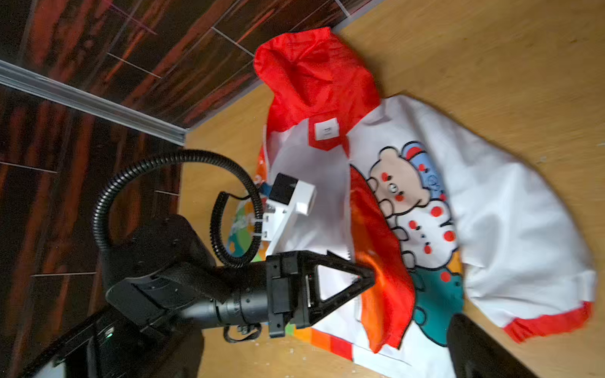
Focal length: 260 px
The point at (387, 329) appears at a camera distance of 27.8cm.
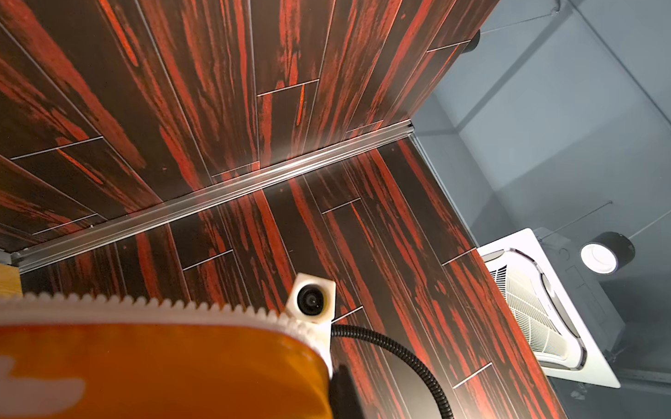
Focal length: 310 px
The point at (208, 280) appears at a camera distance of 66.5cm.
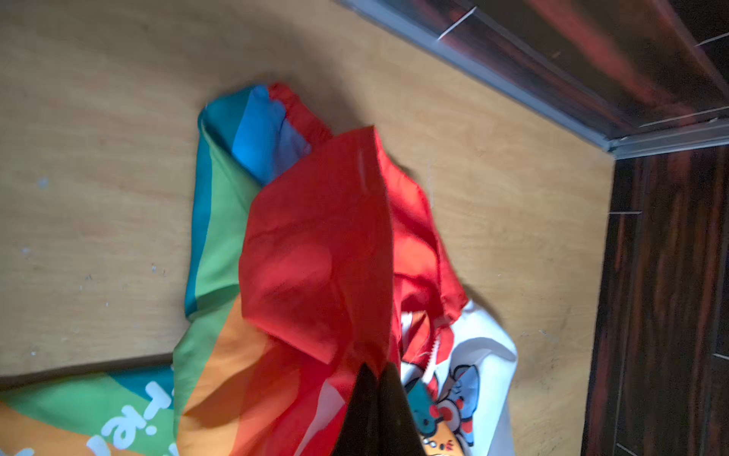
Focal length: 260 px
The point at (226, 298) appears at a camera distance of 19.4cm.
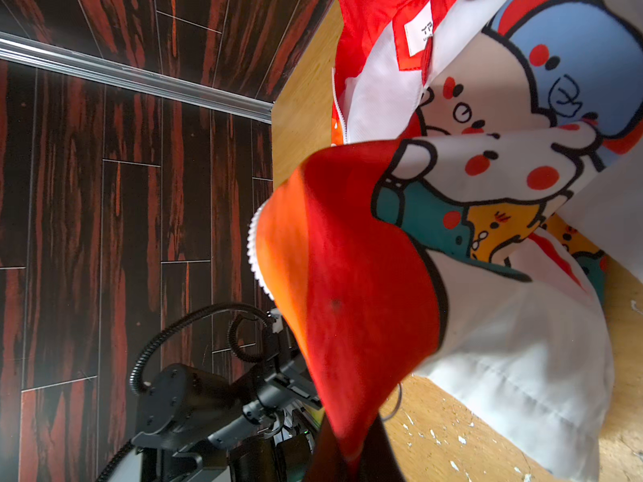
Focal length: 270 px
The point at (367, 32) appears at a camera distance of 33.3cm.
